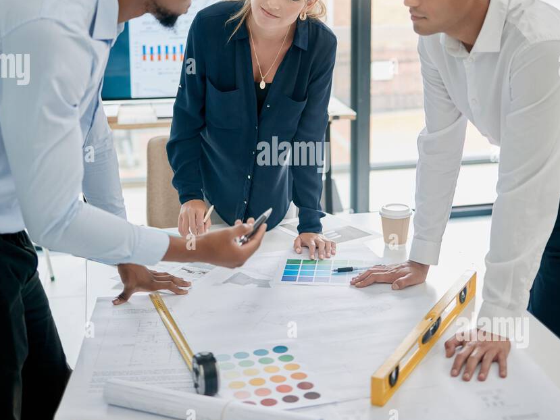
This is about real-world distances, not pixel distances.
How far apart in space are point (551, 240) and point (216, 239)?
0.91 metres

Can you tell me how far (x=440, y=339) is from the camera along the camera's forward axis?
149 cm

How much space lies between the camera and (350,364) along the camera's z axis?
4.54 ft

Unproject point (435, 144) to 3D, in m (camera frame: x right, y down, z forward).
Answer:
(0.37, -0.16, 1.86)

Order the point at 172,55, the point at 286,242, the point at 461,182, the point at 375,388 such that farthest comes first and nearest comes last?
the point at 461,182
the point at 172,55
the point at 286,242
the point at 375,388

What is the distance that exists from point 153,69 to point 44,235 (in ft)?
9.45

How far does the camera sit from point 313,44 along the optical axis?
2251 millimetres

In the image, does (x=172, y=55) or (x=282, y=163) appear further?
(x=172, y=55)

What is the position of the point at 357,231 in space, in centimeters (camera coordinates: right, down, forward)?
(21, 6, 211)

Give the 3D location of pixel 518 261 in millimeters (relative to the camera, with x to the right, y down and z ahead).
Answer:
(465, 101, 1516)

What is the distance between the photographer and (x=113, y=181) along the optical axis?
1933mm

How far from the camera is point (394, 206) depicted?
81.3 inches

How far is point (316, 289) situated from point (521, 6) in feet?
2.46

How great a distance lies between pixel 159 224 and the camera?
292 cm

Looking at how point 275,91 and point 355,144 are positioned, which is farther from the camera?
point 355,144

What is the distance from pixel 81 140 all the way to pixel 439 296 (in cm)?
80

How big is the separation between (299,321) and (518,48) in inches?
27.9

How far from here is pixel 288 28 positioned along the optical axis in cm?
227

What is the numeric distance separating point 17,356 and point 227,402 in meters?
0.53

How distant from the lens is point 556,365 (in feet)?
4.62

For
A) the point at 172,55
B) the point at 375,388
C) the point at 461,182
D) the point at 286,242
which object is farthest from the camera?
the point at 461,182

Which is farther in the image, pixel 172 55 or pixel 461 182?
pixel 461 182

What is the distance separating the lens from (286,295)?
1.68 meters
